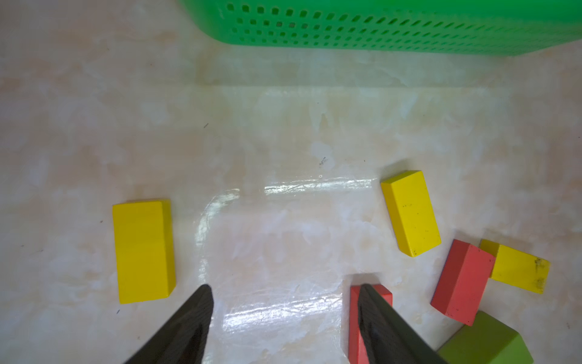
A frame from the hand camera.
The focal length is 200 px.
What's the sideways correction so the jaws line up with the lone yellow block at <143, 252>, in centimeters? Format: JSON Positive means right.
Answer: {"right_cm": -9.4}
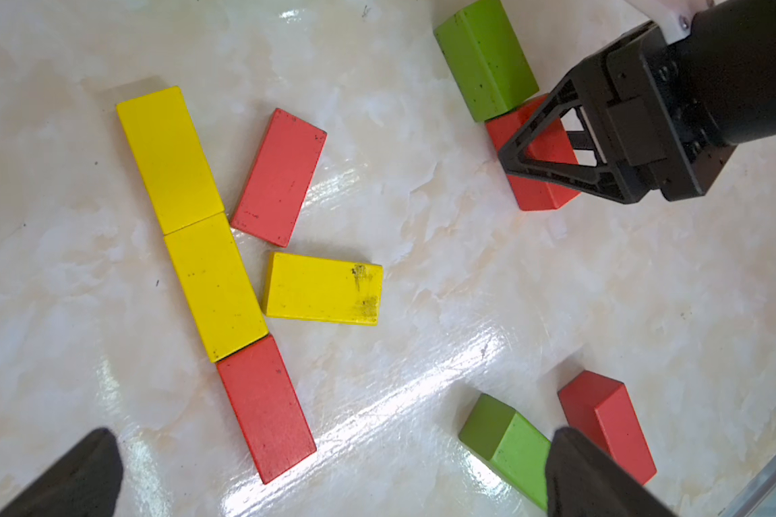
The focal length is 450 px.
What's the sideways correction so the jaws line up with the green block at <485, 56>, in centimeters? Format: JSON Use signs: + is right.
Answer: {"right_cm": 8.4}
